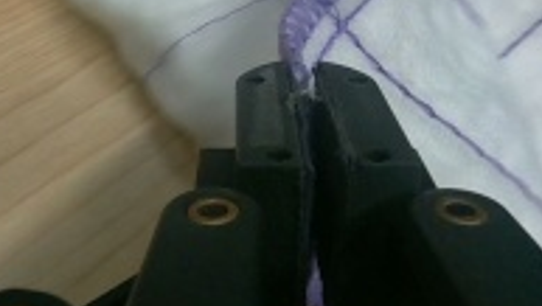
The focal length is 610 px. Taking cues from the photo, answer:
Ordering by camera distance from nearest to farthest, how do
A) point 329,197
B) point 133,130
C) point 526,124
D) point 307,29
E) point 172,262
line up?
point 172,262 < point 329,197 < point 307,29 < point 133,130 < point 526,124

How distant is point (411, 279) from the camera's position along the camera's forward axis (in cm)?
7.4

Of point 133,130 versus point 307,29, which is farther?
point 133,130

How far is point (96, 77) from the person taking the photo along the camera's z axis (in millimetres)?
136

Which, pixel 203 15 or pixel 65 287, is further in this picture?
pixel 203 15

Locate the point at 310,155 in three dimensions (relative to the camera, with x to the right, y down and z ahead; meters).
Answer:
(0.006, 0.000, 0.093)

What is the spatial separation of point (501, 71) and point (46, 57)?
11.8 cm

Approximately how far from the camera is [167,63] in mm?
137

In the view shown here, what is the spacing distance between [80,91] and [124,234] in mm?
34

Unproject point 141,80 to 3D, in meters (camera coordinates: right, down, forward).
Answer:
(-0.030, -0.017, 0.139)

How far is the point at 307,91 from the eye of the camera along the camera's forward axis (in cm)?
10.1

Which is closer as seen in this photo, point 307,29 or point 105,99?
point 307,29

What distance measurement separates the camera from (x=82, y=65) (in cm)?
13.7

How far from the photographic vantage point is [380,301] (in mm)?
80

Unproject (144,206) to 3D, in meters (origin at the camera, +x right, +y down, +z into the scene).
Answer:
(-0.026, 0.011, 0.128)

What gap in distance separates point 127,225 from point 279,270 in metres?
0.053

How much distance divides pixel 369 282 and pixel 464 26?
0.364 ft

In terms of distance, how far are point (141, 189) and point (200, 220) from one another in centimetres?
6.1

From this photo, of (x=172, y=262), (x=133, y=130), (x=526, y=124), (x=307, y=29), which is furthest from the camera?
(x=526, y=124)

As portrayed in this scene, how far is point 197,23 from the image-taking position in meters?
0.141

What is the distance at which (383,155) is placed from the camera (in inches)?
3.18

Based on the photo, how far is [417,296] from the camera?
73 mm

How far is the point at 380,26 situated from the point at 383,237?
66 mm
